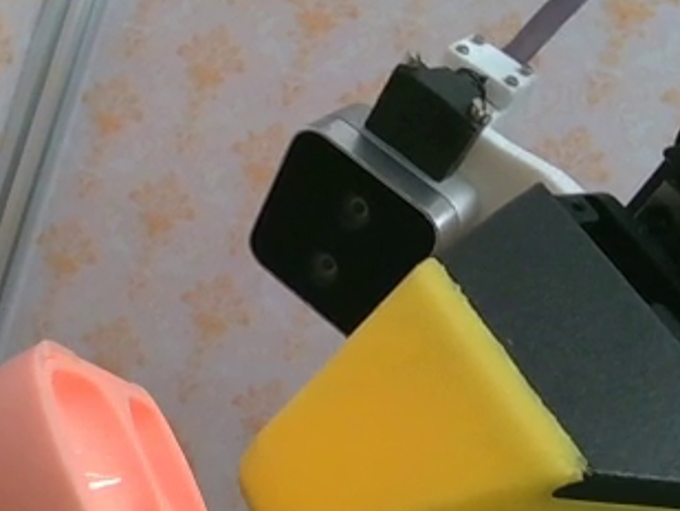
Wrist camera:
Estimate depth: the point at <595, 38>.
A. 0.191 meters
B. 0.421 meters
C. 0.284 meters
D. 0.624 meters
D. 0.624 meters

Does the point at <370, 84> or the point at <507, 60> sit farther from the camera?
A. the point at <507, 60>
B. the point at <370, 84>
B. the point at <370, 84>

distance from the point at <509, 5> to the point at <67, 168>?
A. 0.123 meters
B. 0.367 meters
C. 0.212 meters
B. 0.367 meters

What depth does the camera see the point at <509, 5> at?
A. 0.173 meters
B. 0.641 meters
C. 0.333 meters
B. 0.641 meters

how far away is the point at <67, 168> from the camera in this shot
A. 0.714 meters
B. 1.293 meters
A. 0.714 meters

